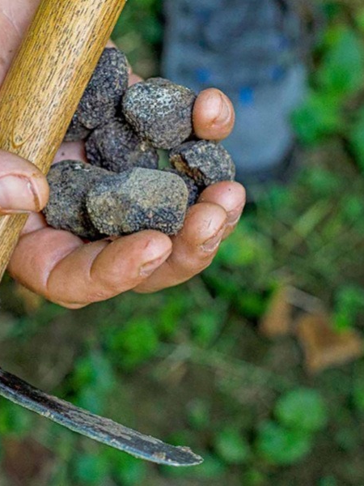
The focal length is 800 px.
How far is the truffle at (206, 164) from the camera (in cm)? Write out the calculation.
Opposite edges: (170, 164), (234, 165)
Actual size ≈ 10.8 cm
Size in the image = √((234 − 170)² + (165 − 164)²) = 64 px
Distance = focal length × actual size / size in the image = 800 × 10.8 / 64 = 135.0 cm
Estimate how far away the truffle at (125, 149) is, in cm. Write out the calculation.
Opposite edges: (84, 150), (156, 150)
Actual size ≈ 12.5 cm
Size in the image = 156 − 84 = 72 px
Distance = focal length × actual size / size in the image = 800 × 12.5 / 72 = 138.9 cm
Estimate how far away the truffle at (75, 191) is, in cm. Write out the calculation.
Opposite edges: (82, 161), (70, 233)
Actual size ≈ 12.4 cm
Size in the image = √((82 − 70)² + (233 − 161)²) = 73 px
Distance = focal length × actual size / size in the image = 800 × 12.4 / 73 = 135.9 cm
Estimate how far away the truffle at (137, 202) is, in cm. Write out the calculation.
Opposite edges: (85, 202), (189, 201)
Actual size ≈ 16.3 cm
Size in the image = √((189 − 85)² + (202 − 201)²) = 104 px
Distance = focal length × actual size / size in the image = 800 × 16.3 / 104 = 125.4 cm
